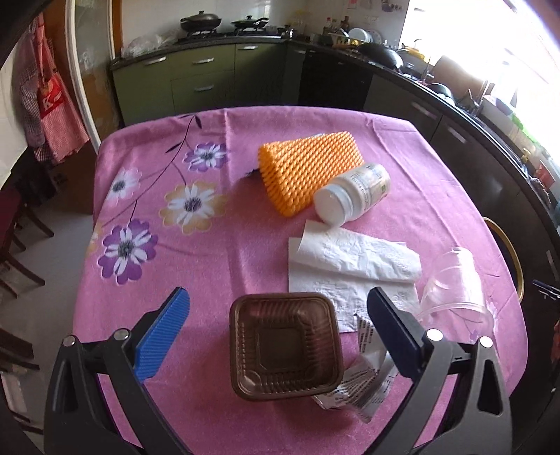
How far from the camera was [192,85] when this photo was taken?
3.841 feet

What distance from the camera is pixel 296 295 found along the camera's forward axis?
0.136 metres

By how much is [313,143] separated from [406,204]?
0.142m

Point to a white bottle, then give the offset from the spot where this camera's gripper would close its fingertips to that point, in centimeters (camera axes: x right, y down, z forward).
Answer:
[351,198], offset (6.6, -6.3, 5.1)

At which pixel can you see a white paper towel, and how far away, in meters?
[350,259], 0.179 meters

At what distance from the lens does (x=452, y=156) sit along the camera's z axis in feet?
1.866

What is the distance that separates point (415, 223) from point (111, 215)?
359 millimetres

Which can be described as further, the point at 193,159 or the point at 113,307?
the point at 193,159

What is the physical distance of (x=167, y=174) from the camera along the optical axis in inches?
9.26

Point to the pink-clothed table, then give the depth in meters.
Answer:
(209, 245), 0.184 meters

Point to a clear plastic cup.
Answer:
(450, 282)

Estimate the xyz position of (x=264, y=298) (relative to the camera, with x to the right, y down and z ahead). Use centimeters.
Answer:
(-0.8, 4.3, 13.3)

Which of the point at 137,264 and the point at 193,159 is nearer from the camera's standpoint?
the point at 137,264

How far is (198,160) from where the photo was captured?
0.828ft

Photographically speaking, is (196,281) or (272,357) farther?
(196,281)

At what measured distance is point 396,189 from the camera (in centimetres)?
25.8

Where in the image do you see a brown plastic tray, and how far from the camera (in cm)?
(285,345), 14.1 cm

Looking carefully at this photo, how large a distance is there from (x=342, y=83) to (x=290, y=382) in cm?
125.4

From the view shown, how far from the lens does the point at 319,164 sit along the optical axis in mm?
215

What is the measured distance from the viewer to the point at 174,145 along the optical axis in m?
0.268

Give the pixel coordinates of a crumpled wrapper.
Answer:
(364, 385)

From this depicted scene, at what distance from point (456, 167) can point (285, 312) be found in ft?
2.753

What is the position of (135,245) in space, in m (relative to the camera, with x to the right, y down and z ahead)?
(-0.138, 0.015, 0.175)
